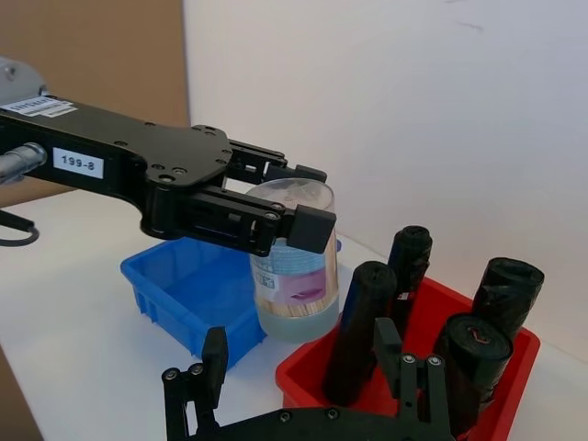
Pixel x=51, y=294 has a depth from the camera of 47.4 cm.
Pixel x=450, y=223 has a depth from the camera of 51.1 cm.
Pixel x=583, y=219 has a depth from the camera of 40.3 cm.
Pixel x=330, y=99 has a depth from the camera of 57.9 cm.
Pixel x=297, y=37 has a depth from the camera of 58.0 cm.
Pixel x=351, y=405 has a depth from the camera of 37.2 cm.
